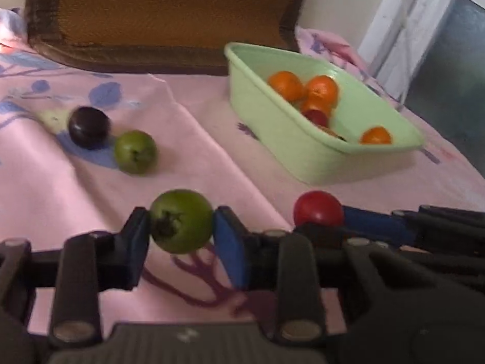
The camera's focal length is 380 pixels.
If your gaze crosses the photo side to side and lands on the green fruit at pixel x=182, y=213 later than the red tomato at pixel x=322, y=208, which edge is it heading toward, right or left?
left
Would a robot that believes the red tomato at pixel x=322, y=208 is further right than the green fruit at pixel x=182, y=213 in this view be mistaken?
no
